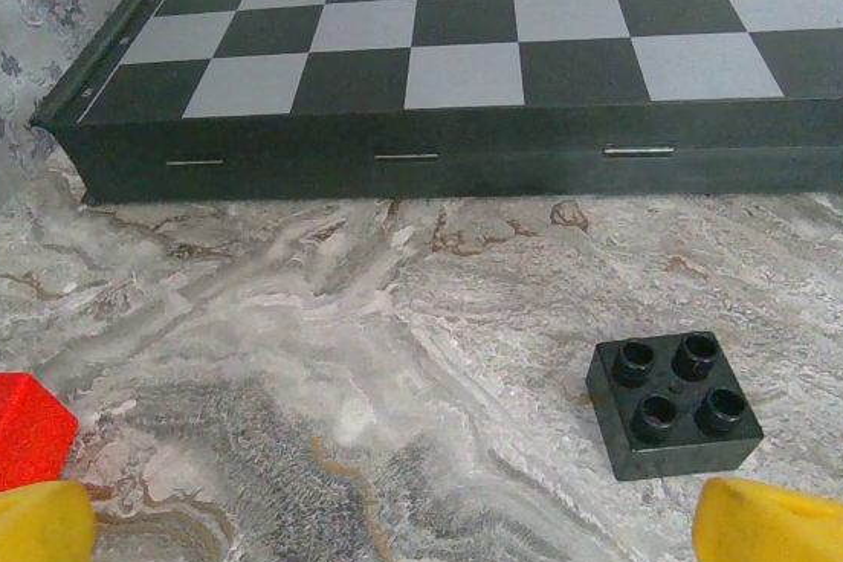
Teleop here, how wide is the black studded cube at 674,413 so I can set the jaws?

3.6 centimetres.

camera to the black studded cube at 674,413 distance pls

14.1 centimetres.

